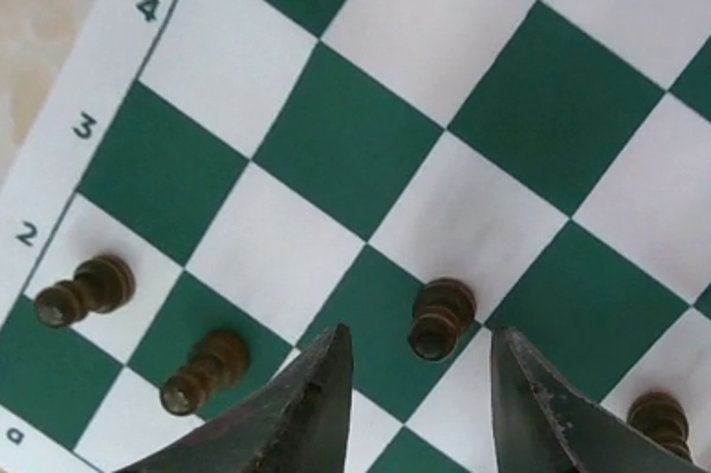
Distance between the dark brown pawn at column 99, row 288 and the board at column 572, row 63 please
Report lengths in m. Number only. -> 0.135
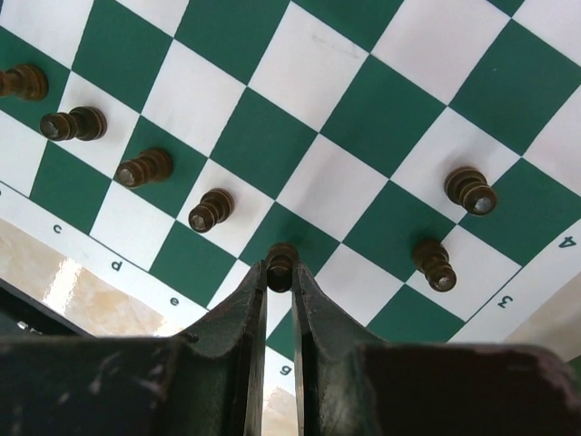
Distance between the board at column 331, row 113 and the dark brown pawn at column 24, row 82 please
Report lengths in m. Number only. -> 0.135
